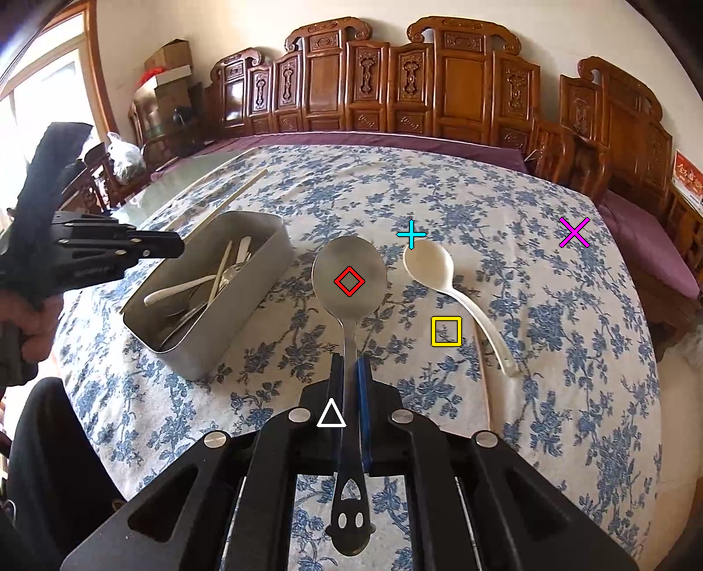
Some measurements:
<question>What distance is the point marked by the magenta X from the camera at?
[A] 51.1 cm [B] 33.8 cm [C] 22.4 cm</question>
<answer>[B]</answer>
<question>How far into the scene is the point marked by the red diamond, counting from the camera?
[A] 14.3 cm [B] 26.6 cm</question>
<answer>[A]</answer>
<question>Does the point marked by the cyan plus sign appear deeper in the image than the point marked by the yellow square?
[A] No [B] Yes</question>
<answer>[B]</answer>
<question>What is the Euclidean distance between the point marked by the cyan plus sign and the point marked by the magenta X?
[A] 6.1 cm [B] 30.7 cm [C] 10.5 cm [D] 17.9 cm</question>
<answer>[B]</answer>
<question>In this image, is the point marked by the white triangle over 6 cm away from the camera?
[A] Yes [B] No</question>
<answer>[A]</answer>
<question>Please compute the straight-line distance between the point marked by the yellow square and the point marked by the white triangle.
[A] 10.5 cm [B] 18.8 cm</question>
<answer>[B]</answer>
